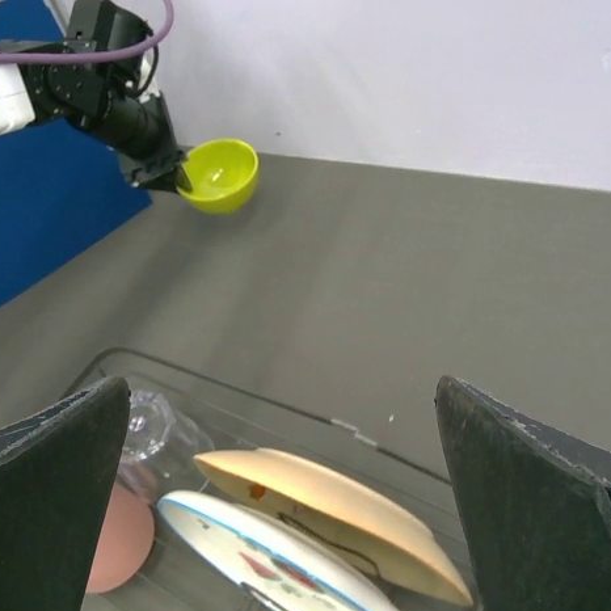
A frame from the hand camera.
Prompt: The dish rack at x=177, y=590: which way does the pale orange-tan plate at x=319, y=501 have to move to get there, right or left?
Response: Left.

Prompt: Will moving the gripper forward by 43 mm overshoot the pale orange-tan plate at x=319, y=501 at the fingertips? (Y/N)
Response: Y.

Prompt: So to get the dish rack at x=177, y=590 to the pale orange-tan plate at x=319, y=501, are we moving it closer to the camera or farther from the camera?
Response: Closer.

